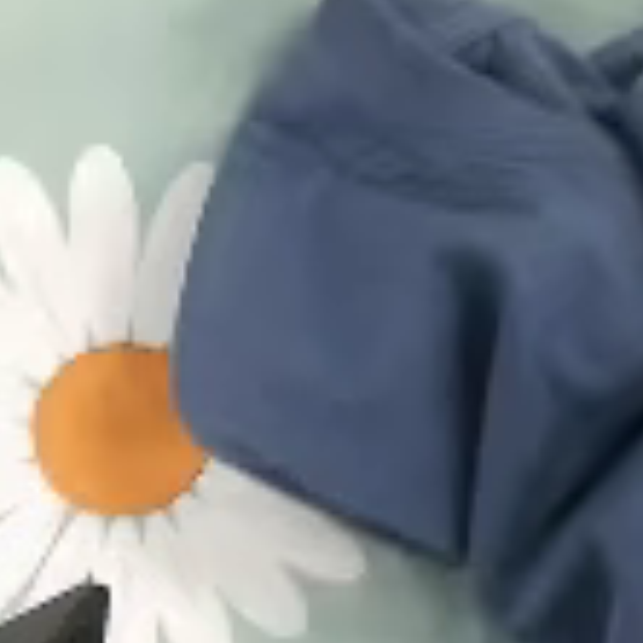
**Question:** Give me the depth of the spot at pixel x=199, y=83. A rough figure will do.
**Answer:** 12 inches

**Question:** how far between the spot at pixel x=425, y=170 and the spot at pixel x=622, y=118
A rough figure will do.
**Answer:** 2 inches

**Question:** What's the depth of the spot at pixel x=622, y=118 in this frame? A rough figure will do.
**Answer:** 13 inches

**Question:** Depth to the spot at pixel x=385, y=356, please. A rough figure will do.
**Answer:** 12 inches

